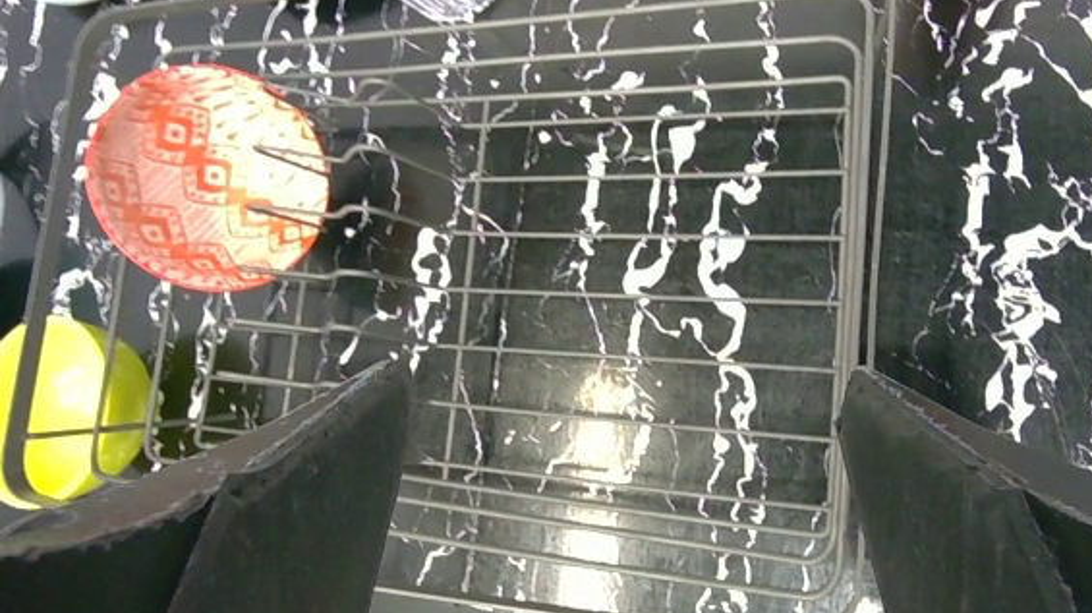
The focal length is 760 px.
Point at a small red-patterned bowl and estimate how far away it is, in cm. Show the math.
Location: (196, 151)
Opposite edges: (141, 265), (272, 95)
Apparent span = sqrt((272 - 141)**2 + (265 - 95)**2) = 215 px
True span ~ 11.1 cm
Distance from the camera = focal length * true span / apparent span = 760 * 11.1 / 215 = 39.2 cm
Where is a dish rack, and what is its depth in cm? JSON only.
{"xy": [603, 221], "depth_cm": 40.6}
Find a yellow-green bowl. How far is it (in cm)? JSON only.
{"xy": [58, 467], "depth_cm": 46.0}
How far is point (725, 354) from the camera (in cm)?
37.5
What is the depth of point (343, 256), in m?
0.458
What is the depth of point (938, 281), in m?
0.348
